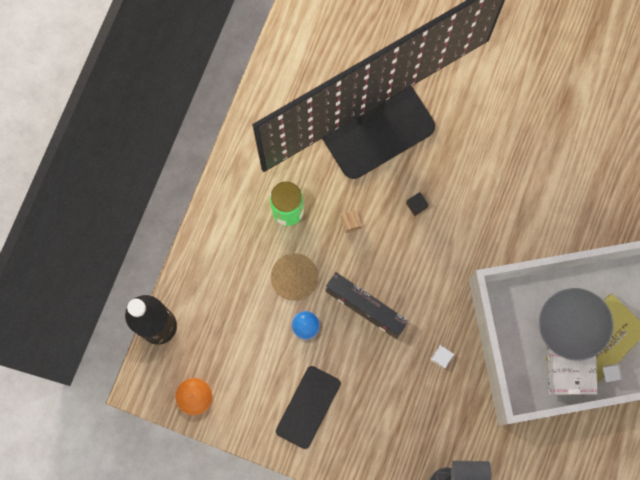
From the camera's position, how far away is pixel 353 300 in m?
2.37

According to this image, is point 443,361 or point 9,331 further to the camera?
point 9,331

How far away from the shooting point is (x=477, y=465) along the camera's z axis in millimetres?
1987

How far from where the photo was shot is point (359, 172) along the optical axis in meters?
2.49

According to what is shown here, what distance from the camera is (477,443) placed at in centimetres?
240.2

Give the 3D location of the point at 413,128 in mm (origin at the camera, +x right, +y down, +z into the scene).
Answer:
(194, -232, 2509)

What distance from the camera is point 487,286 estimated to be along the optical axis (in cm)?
245.6

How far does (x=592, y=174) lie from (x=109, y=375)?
148.5cm

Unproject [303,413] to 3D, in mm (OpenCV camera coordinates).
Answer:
(-33, 346, 2405)

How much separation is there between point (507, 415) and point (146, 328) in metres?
0.70

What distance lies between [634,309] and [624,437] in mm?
258

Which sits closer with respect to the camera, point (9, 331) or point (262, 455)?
point (262, 455)

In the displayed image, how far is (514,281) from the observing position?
2.46 meters

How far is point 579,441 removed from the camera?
2403 millimetres

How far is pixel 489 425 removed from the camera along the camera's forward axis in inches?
94.82

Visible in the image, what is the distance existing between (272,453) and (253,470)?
885 millimetres
